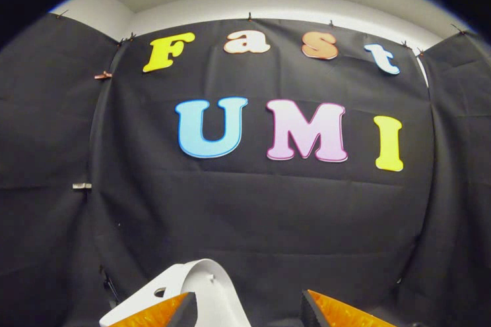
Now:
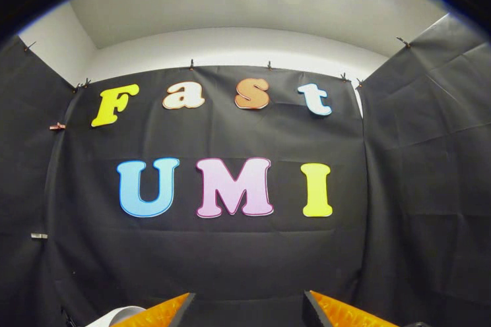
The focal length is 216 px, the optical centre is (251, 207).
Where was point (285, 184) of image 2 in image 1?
[359, 133]
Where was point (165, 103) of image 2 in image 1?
[227, 47]
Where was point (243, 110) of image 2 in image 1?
[311, 59]
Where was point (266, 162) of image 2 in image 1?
[340, 108]
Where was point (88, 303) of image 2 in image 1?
[132, 260]
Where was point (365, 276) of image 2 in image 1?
[423, 243]
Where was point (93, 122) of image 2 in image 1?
[145, 68]
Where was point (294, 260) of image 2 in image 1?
[363, 215]
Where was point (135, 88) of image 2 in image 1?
[190, 36]
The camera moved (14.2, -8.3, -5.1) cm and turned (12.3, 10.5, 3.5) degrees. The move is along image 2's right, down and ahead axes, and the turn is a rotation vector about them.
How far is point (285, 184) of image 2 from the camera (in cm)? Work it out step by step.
Match in image 1: (359, 133)
Lens distortion: too large to triangulate
Depth ≈ 105.8 cm
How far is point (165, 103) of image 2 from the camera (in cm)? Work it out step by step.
Match in image 1: (227, 47)
Lens distortion: too large to triangulate
Depth ≈ 103.1 cm
